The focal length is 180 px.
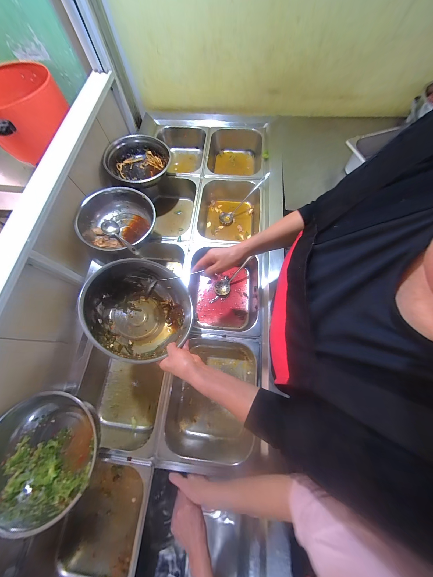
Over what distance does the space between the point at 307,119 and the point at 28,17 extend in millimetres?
1116

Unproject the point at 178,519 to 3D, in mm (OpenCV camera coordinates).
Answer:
(-88, 541, 429)

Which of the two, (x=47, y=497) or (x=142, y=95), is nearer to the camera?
(x=47, y=497)

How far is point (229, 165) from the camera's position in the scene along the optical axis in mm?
953

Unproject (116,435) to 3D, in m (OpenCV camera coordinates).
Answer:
(-0.299, 0.440, 0.545)

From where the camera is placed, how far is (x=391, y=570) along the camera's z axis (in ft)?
0.655

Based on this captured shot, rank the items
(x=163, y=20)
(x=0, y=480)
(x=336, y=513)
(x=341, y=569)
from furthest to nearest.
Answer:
1. (x=163, y=20)
2. (x=0, y=480)
3. (x=336, y=513)
4. (x=341, y=569)

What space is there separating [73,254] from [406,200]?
2.630 ft

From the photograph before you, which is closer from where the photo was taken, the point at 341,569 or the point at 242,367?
the point at 341,569

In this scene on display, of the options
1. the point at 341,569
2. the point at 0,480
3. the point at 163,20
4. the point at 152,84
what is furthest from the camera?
the point at 152,84

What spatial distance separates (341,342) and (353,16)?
123.5 centimetres

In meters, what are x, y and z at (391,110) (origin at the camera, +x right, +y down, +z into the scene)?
(0.795, -0.811, 0.831)

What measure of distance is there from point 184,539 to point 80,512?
12.89 inches

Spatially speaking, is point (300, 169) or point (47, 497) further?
point (300, 169)

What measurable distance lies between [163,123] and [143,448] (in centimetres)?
132.5

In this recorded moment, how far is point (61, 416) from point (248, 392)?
1.710ft

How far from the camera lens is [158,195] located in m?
0.849

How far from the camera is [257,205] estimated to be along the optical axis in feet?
2.679

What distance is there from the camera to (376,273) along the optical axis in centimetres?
18.1

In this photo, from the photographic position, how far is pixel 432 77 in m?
0.738

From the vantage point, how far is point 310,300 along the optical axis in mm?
249

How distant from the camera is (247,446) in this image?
0.541 m

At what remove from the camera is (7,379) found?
48.5 cm
